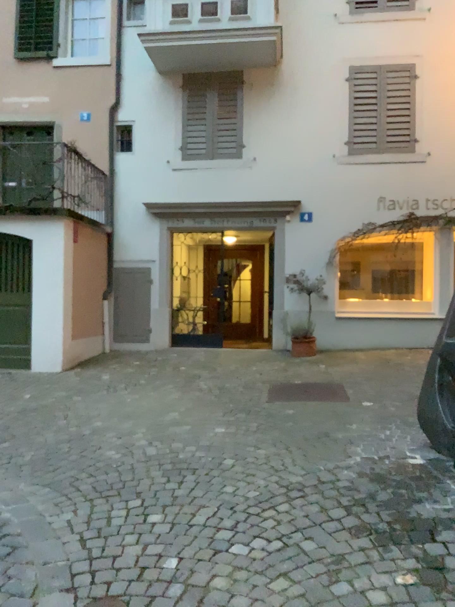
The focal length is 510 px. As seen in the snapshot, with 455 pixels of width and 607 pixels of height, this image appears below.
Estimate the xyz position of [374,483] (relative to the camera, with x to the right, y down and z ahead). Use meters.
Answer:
(0.89, 1.12, 3.04)

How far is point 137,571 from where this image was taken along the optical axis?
2.37 meters

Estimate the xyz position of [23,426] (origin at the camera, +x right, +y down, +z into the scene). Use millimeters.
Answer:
(-1846, 1182, 4605)

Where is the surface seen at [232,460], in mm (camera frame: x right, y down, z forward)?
(41, 1169, 3629)

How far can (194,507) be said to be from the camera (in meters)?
2.94

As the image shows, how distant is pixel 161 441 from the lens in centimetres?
414

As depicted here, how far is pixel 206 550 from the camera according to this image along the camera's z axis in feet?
8.17

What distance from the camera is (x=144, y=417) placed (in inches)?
189

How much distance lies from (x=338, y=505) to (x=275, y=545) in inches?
20.5

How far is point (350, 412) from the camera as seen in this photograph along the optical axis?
4582mm

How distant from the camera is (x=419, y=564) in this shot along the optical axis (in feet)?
7.33

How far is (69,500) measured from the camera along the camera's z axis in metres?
3.15

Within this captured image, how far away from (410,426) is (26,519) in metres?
2.87

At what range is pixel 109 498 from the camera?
10.3 ft
